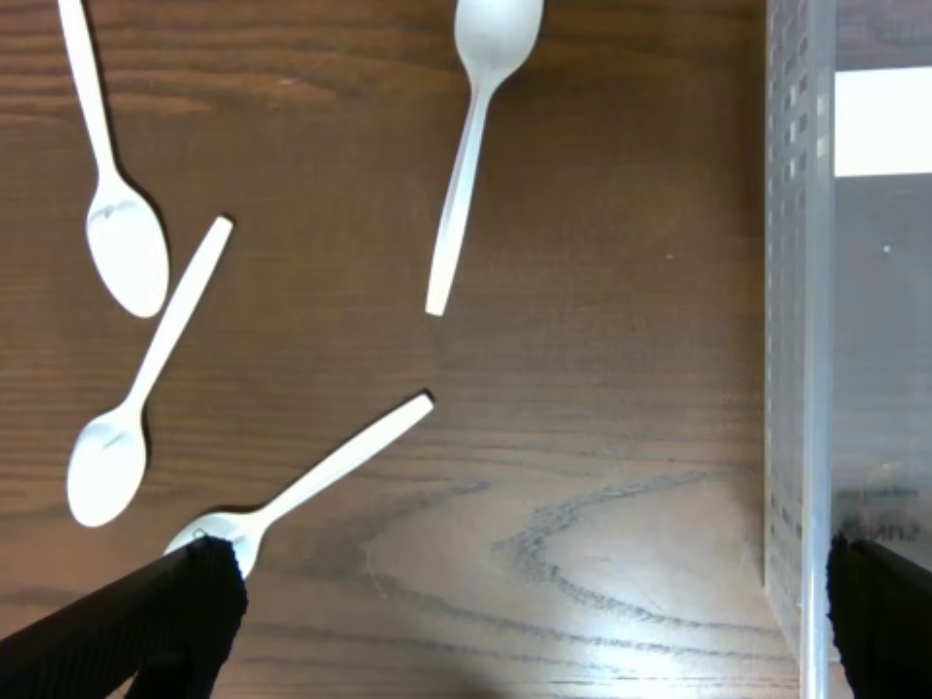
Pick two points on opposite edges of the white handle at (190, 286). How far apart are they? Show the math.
Physical size ≈ 10.2 cm
Edge pixels: (132, 404), (224, 219)
Apparent size = √((224 - 132)² + (404 - 219)²) = 207 px
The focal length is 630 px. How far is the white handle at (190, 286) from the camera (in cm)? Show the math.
Distance from the camera = focal length × physical size / apparent size = 630 × 10.2 / 207 = 31.0 cm
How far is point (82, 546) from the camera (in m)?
0.313
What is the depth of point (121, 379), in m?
0.306
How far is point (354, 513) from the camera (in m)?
0.301
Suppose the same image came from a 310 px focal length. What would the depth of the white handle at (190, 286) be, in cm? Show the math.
Distance from the camera = focal length × physical size / apparent size = 310 × 10.2 / 207 = 15.3 cm
